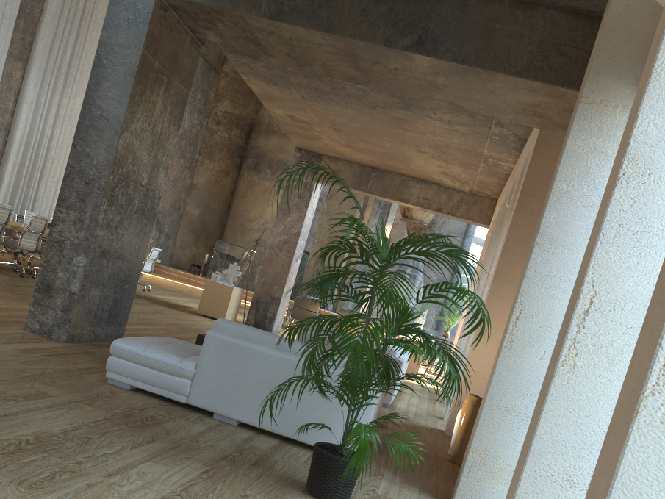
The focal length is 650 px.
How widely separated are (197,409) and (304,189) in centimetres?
925

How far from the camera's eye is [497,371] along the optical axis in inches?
164

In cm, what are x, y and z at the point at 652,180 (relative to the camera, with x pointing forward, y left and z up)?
(231, -111, 23)

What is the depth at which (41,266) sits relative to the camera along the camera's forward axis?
604cm

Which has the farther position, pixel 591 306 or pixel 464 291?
pixel 464 291

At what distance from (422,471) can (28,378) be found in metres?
2.96

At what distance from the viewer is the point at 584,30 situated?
18.1ft

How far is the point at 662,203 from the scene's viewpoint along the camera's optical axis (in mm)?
2293

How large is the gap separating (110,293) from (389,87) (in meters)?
3.47

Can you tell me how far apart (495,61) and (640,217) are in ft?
11.8

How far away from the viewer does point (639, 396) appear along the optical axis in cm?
134

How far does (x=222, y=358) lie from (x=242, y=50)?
3.61 m

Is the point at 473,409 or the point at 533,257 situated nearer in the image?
the point at 533,257

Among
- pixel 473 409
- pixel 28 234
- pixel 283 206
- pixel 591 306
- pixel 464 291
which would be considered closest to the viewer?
pixel 591 306

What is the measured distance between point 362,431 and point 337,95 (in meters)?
7.01

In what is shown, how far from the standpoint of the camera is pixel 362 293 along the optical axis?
4301mm

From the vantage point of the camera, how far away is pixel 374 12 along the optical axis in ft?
19.0

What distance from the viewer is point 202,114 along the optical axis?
28.1 m

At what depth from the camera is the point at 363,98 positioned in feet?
30.6

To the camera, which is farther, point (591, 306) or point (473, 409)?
point (473, 409)

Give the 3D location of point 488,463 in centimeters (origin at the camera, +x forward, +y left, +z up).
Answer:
(410, -103, -140)

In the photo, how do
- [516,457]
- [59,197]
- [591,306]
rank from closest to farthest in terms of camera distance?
[591,306] < [516,457] < [59,197]

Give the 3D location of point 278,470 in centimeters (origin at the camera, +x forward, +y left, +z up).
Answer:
(381, 33, -135)
